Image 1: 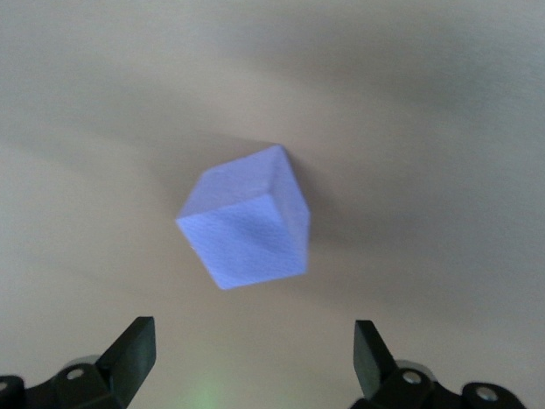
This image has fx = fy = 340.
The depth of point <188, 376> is 39.6 centimetres.
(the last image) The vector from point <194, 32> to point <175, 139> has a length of 7.0 centimetres.
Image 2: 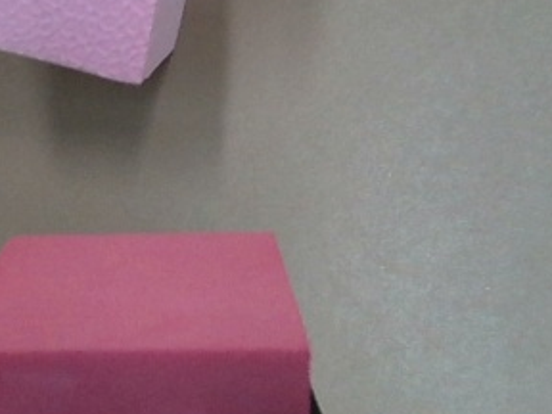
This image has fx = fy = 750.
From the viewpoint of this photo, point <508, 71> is 25.8 centimetres away.
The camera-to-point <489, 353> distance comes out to 29.8 centimetres.
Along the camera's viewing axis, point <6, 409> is 11.1 centimetres out.
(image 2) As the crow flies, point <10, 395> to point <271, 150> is 17.4 centimetres.
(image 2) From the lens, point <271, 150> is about 27.2 centimetres away.
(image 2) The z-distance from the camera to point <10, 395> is 11.0 centimetres.
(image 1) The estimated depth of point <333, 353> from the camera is 34.1 centimetres.
